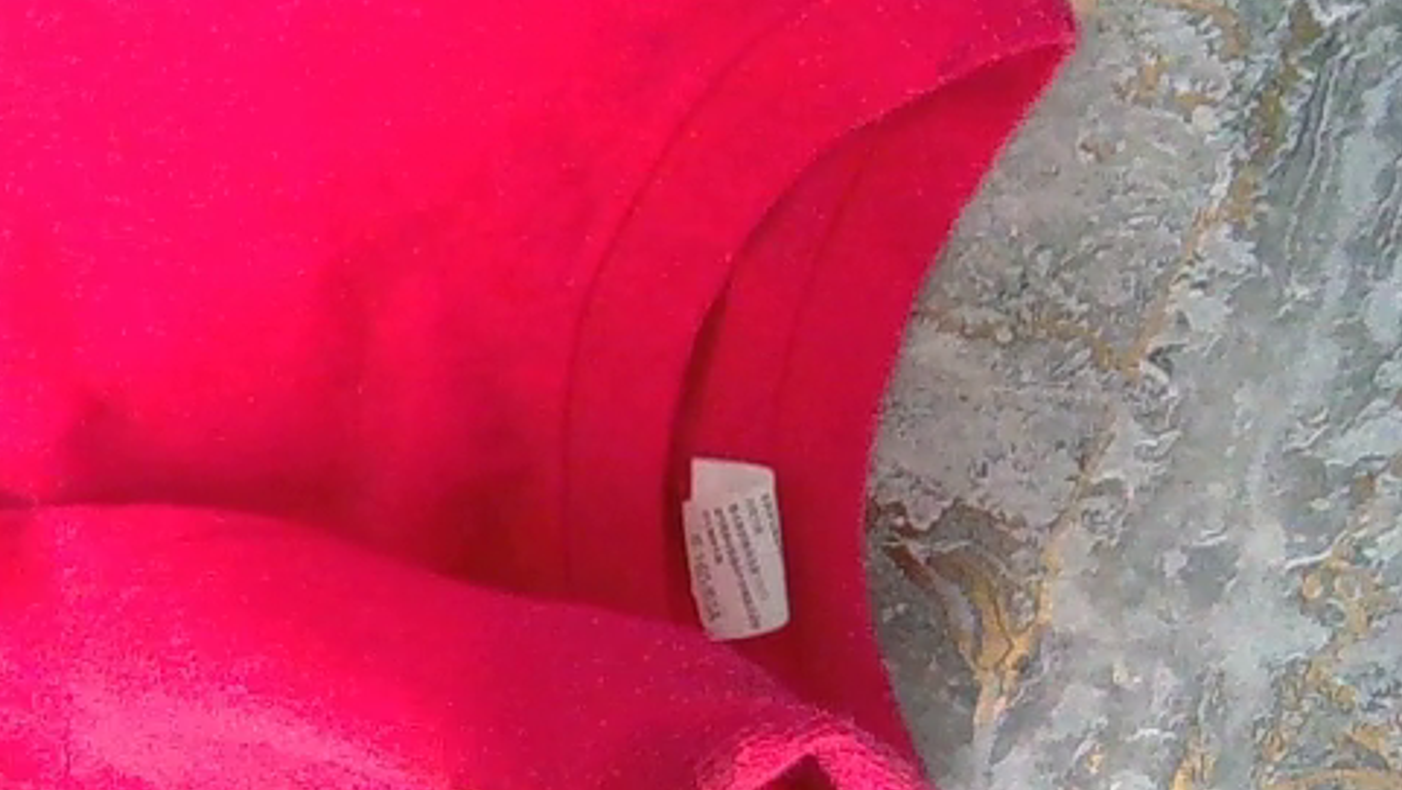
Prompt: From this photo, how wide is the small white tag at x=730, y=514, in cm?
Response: 1.5 cm

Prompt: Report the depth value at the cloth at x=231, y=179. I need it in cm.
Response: 21.0 cm

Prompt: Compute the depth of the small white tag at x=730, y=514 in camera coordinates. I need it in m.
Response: 0.190 m

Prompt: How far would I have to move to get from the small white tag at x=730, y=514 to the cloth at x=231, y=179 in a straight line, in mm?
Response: 109 mm

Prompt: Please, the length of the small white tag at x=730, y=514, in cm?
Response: 3.0 cm

